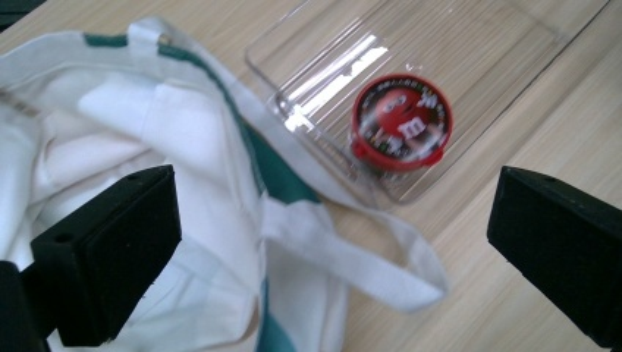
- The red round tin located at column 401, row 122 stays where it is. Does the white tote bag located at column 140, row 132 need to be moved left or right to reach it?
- Right.
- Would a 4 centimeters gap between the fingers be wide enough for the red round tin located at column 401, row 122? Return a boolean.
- False
